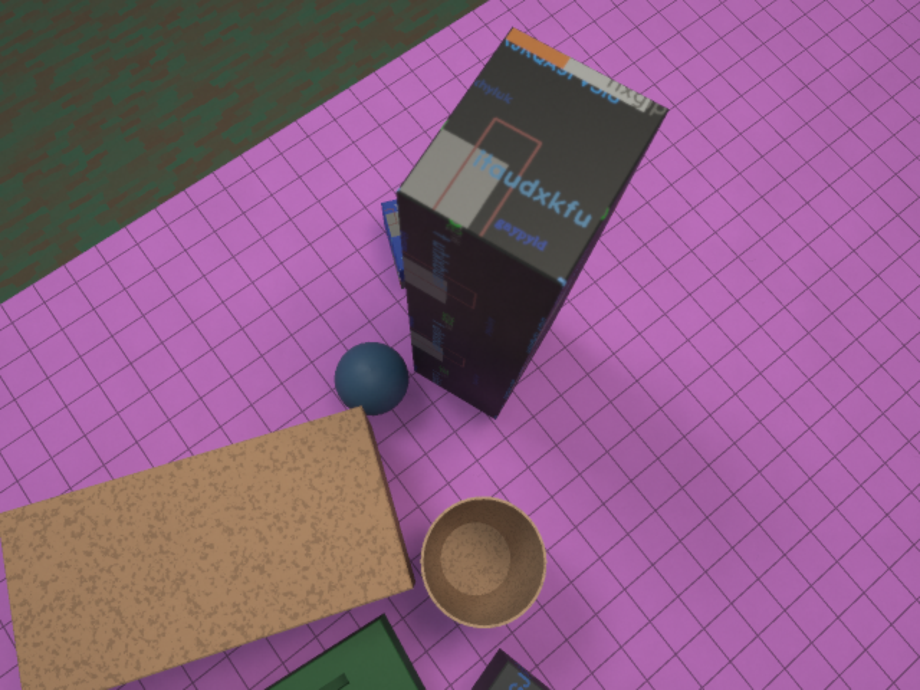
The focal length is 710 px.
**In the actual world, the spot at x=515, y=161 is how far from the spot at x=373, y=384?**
0.199 m

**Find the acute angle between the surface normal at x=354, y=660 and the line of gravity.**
0°

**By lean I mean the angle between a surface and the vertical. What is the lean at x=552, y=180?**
90°

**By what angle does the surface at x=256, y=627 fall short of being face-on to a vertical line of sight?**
0°

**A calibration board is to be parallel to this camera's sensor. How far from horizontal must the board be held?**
16°

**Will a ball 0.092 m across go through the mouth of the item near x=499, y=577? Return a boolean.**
False

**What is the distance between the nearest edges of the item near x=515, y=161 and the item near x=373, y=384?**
0.004 m

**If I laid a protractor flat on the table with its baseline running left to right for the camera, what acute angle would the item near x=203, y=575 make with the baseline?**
17°

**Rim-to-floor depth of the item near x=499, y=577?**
0.066 m

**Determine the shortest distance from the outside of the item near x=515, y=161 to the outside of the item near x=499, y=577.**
0.051 m

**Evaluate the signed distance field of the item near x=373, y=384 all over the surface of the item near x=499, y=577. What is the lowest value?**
0.069 m

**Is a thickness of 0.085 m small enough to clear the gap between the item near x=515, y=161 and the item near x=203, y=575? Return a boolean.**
False

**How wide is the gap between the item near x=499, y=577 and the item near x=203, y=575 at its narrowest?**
0.006 m

